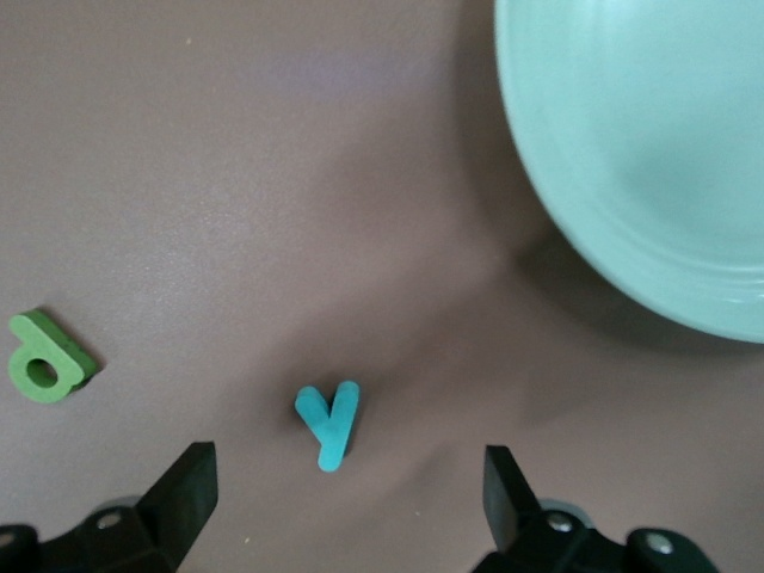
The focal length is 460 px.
Prompt: Relative to the gripper's current aim, how far over and up or down is the blue plate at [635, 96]?
Response: Right by 9.3 centimeters; up by 12.4 centimeters.

Prompt: Depth reading at the blue plate?
Response: 15.1 centimeters.

